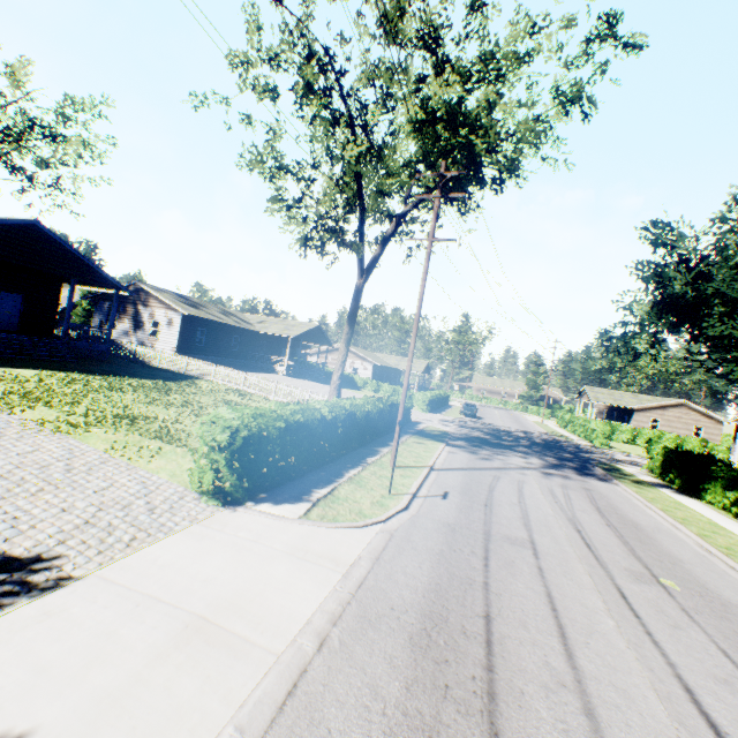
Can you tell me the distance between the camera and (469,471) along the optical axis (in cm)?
1631

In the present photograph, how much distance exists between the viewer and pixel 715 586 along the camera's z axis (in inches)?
347

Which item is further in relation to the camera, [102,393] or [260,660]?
[102,393]

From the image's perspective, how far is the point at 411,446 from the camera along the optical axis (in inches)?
746

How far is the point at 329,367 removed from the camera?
182 feet

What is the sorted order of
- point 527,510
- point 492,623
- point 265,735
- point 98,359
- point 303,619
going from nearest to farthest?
point 265,735, point 303,619, point 492,623, point 527,510, point 98,359

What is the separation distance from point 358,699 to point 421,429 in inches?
867

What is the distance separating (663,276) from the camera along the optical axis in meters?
14.8

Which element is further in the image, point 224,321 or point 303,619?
point 224,321

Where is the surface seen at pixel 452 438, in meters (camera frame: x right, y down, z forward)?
(5.63, 4.70, 24.84)

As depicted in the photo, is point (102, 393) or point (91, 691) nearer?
point (91, 691)

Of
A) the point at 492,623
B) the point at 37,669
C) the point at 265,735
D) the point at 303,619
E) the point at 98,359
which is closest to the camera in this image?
the point at 265,735

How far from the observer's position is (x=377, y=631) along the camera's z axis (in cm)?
529

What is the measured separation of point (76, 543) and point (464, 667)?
6279 millimetres

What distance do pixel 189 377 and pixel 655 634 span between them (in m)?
24.1

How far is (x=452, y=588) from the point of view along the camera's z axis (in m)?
6.73

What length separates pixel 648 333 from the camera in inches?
615

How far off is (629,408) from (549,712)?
6121 centimetres

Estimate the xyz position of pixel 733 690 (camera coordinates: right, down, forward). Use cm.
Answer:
(529, 465, 535)

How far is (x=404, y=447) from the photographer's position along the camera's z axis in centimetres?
1836

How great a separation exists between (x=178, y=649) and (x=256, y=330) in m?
37.6

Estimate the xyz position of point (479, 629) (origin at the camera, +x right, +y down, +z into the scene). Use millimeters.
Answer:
(1713, 4044, 5738)

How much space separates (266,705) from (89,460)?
309 inches
